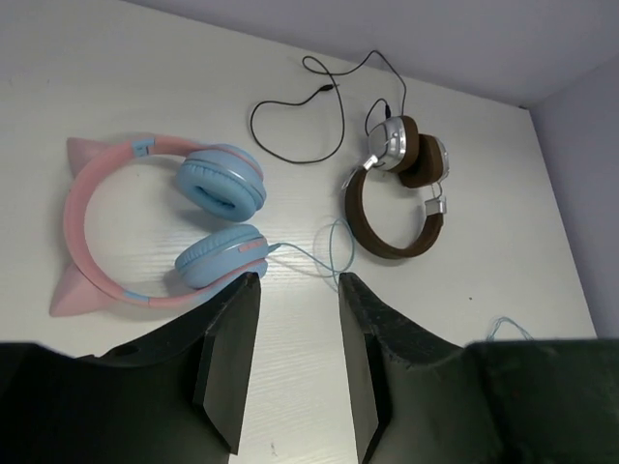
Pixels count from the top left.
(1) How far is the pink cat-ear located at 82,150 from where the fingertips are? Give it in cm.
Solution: 32.8 cm
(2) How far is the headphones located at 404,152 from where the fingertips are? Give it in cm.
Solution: 39.8 cm
